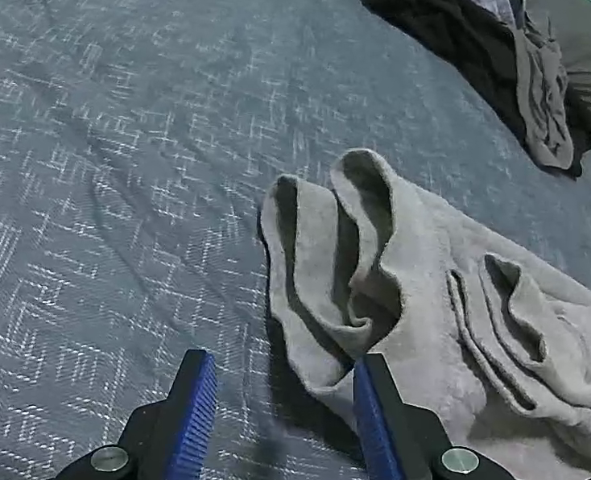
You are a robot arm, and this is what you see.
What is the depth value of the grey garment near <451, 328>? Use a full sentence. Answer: The grey garment near <451, 328> sits 19.1 cm from the camera.
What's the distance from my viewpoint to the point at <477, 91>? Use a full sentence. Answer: The point at <477, 91> appears at a camera distance of 57.3 cm.
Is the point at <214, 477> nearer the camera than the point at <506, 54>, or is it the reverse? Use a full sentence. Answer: Of the point at <506, 54> and the point at <214, 477>, the one nearer the lens is the point at <214, 477>.
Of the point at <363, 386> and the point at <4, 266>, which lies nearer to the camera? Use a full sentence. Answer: Between the point at <4, 266> and the point at <363, 386>, the nearer to the camera turns out to be the point at <363, 386>.
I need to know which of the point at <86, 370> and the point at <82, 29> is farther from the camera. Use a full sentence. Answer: From the camera's viewpoint, the farther of the point at <86, 370> and the point at <82, 29> is the point at <82, 29>.
